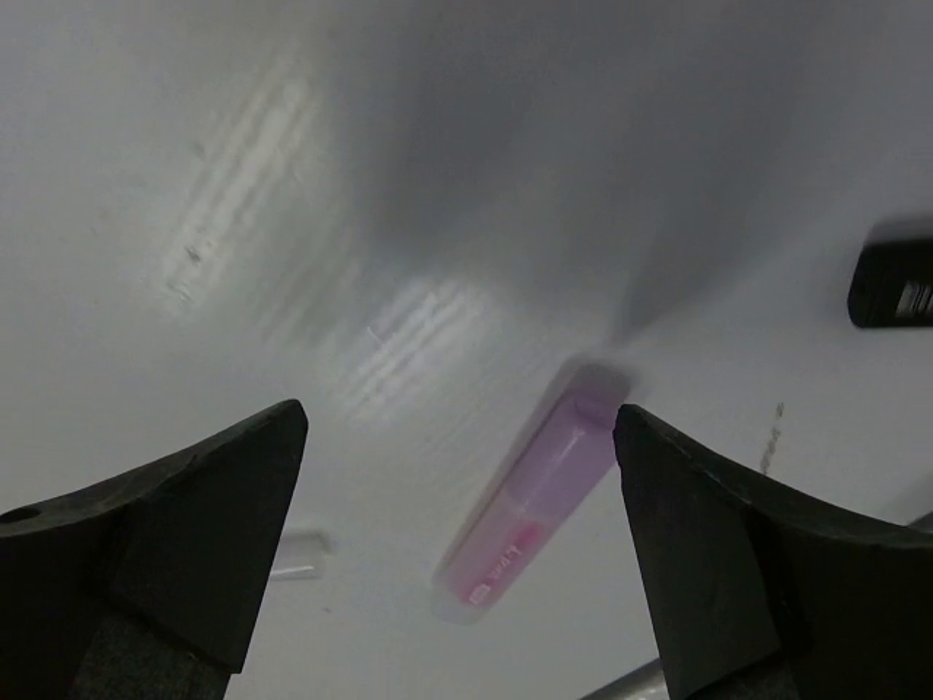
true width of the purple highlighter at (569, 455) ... 0.02 metres
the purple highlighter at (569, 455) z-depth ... 0.18 metres
